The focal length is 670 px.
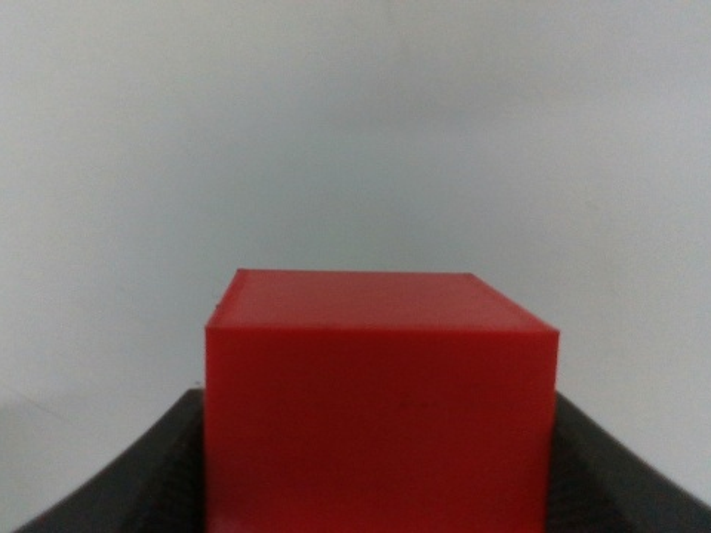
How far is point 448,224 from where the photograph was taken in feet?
0.828

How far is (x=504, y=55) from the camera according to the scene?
0.830 feet

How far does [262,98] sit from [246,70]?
0.040 feet

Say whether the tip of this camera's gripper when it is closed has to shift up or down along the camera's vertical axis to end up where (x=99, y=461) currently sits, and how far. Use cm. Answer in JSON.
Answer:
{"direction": "down", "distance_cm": 4.2}

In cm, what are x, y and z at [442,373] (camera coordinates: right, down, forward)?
(1.3, 1.7, 10.5)

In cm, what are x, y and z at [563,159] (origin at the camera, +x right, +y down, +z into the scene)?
(7.8, -4.0, 25.4)

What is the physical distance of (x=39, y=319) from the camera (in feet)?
0.818

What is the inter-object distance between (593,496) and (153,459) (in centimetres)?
5.8

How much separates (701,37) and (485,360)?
8.32 inches

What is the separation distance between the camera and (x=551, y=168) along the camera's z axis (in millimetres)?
254

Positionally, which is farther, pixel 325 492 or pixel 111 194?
pixel 111 194

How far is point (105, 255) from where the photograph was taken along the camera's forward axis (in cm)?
25.0

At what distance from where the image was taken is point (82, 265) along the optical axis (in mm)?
250

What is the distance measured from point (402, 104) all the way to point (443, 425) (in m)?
0.170

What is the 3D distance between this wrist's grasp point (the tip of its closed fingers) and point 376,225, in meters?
0.141

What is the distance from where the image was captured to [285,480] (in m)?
0.104

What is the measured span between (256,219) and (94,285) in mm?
66

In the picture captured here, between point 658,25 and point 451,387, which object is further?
point 658,25

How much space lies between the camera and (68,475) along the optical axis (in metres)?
0.250

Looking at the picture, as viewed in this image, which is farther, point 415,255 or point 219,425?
point 415,255

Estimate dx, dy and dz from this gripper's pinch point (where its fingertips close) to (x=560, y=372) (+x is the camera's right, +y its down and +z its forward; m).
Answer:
(0.074, 0.008, 0.135)

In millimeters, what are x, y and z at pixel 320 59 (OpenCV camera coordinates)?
(-13, -78, 251)

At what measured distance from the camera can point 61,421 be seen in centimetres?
24.9

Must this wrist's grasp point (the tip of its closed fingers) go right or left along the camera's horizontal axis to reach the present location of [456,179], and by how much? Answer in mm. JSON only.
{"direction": "right", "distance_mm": 36}

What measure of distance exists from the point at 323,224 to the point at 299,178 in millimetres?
19
